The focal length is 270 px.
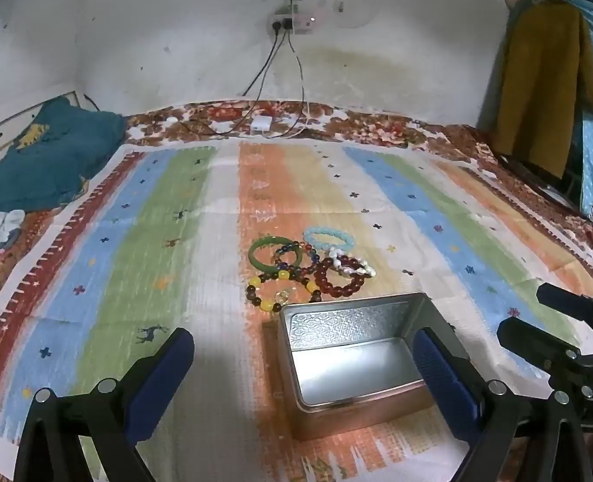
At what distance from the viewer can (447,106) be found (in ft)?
3.616

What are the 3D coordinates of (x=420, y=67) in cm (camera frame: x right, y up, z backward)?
(57.1, 83.2, -97.7)

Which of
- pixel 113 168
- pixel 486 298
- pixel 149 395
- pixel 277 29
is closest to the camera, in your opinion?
pixel 149 395

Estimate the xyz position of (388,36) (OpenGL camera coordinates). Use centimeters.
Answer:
(39.4, 91.2, -88.2)

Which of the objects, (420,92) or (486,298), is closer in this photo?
(486,298)

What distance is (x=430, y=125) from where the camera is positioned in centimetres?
109.9

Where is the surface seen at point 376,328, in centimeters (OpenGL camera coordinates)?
(7.8, -8.5, -24.6)

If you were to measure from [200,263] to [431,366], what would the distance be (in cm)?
30.9

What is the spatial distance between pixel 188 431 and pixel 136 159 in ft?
2.356

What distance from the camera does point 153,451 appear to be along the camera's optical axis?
0.457ft

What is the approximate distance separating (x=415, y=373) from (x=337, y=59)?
1154 millimetres

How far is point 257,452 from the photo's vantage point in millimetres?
156

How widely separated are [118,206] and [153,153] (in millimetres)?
306

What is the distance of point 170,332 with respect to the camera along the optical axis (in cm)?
24.1

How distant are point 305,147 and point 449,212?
0.449m

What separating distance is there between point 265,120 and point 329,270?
780mm

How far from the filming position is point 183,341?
0.316 feet

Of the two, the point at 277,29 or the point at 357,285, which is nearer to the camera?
the point at 357,285

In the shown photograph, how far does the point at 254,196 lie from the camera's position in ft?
1.644

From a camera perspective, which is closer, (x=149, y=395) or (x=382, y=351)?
(x=149, y=395)

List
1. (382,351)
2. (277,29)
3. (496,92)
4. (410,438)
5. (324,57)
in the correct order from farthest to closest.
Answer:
(496,92) > (324,57) > (277,29) > (382,351) > (410,438)

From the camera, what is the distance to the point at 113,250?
337 mm

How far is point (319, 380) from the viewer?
0.725 feet
